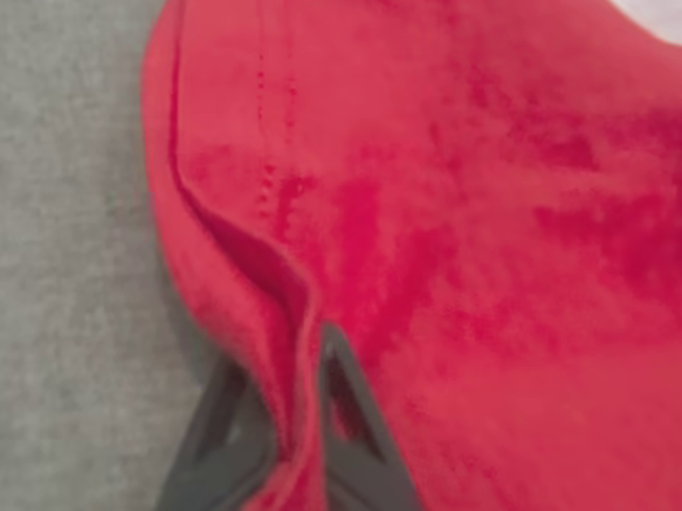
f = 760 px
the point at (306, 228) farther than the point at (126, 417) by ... 2.1 cm.
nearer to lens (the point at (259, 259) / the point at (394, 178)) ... The point at (259, 259).
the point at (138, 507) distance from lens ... 8.7 cm.
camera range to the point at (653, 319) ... 12.2 cm.
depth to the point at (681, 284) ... 12.6 cm.
